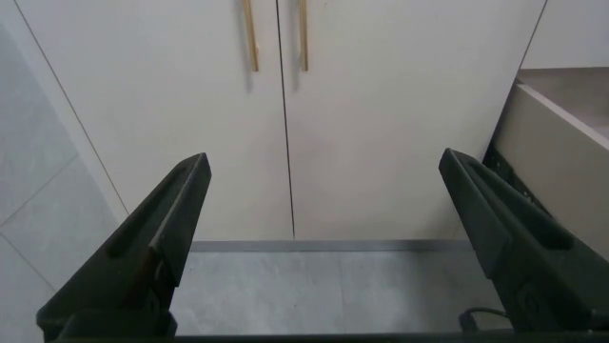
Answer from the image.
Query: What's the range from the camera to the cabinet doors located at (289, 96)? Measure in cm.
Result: 55.1 centimetres.
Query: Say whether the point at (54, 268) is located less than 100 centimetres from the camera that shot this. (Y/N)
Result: Y.
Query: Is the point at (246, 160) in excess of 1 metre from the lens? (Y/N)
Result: N.
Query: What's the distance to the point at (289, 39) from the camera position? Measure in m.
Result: 0.490 metres.
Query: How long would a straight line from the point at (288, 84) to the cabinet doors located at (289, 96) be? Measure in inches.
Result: 0.9 inches.
